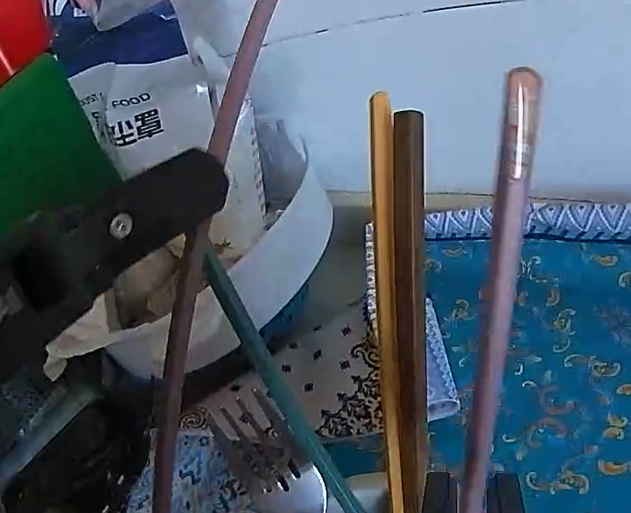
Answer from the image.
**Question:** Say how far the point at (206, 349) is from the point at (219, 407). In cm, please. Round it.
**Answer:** 5 cm.

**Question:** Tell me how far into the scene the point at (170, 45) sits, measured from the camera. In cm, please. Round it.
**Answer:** 24 cm.

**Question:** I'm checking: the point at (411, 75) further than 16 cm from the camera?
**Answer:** Yes.

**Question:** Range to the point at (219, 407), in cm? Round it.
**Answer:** 33 cm.

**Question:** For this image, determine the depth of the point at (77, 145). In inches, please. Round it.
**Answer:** 17 in.

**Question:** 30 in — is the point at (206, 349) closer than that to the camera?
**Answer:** Yes.

